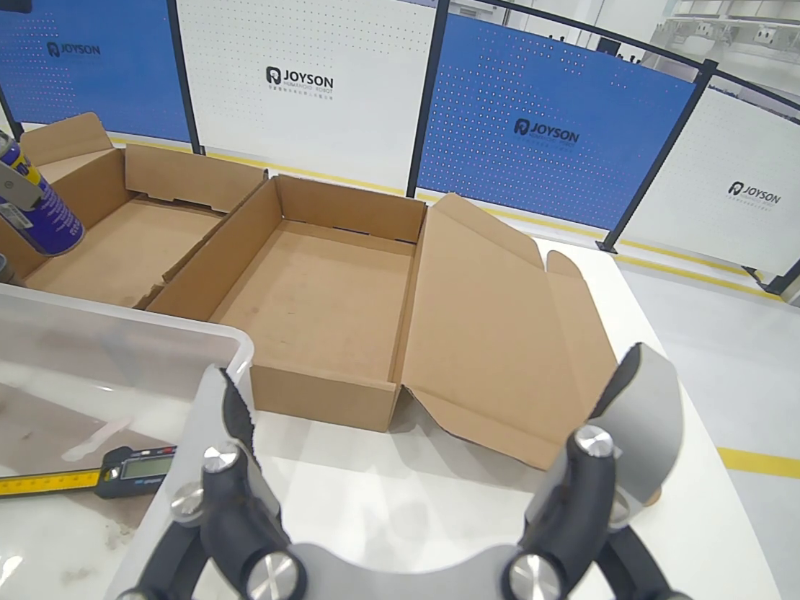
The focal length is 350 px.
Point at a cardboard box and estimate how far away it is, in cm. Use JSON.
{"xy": [358, 296], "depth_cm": 41.8}
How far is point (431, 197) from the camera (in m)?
2.418
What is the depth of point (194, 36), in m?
1.867
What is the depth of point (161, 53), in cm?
193.4
